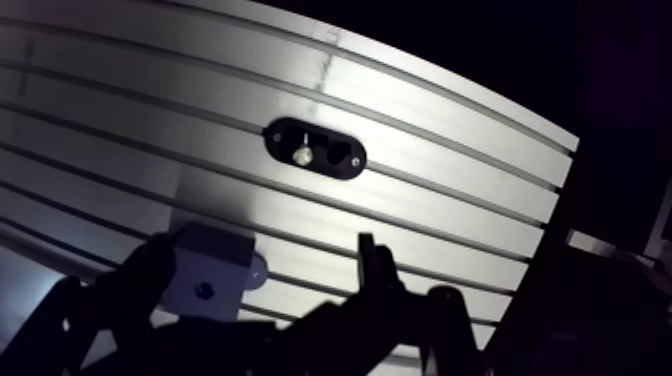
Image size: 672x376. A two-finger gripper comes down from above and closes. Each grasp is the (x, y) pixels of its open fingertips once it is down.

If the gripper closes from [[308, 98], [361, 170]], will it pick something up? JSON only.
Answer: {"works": false, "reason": "slips"}

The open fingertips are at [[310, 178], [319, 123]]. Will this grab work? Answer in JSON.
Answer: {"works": true}

